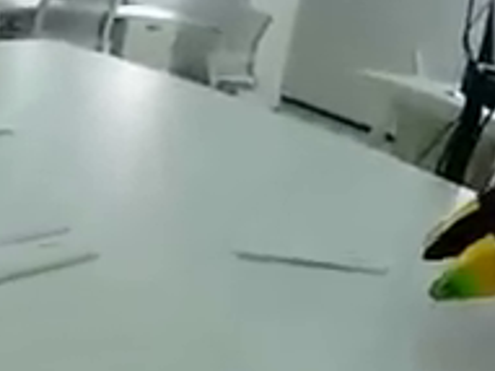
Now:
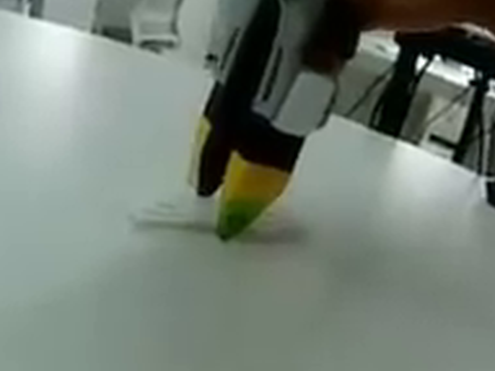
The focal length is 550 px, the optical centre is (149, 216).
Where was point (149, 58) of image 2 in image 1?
[228, 100]
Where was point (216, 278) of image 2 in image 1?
[304, 296]
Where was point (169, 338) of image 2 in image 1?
[270, 338]
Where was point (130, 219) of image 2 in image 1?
[242, 250]
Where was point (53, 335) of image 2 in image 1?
[181, 331]
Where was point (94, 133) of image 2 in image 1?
[196, 173]
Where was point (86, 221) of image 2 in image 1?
[198, 247]
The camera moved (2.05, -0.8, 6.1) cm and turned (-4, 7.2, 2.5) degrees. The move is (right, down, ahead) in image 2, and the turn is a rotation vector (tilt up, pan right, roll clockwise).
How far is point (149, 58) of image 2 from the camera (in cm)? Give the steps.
In image 1: (228, 100)
Lens distortion: small
With the camera's turn undone = (228, 100) rotated by (4, -7.2, -2.5) degrees = (153, 59)
Disparity in x = 153 − 149 = 4 px, too small to triangulate
Estimated depth ≈ 75.1 cm
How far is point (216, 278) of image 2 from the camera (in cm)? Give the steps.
In image 1: (304, 296)
Lens distortion: too large to triangulate
Estimated depth ≈ 25.5 cm
